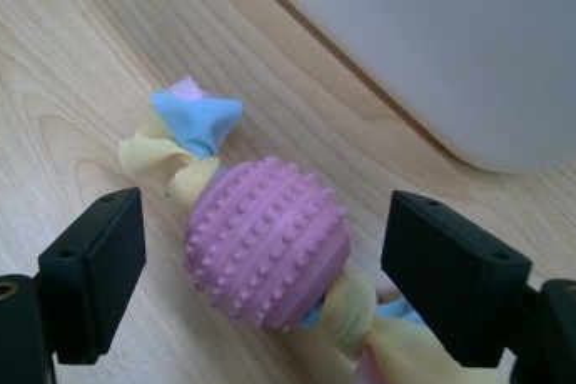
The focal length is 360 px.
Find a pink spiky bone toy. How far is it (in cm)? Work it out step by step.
Location: (266, 234)
Edges: (252, 325), (347, 229)
Span in the image = sqrt((347 - 252)**2 + (325 - 229)**2) = 135 px
Real span ~ 4.1 cm
Distance from the camera = focal length * real span / span in the image = 360 * 4.1 / 135 = 10.9 cm
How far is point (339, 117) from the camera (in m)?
0.173
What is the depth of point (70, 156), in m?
0.164
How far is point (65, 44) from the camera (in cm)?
18.0
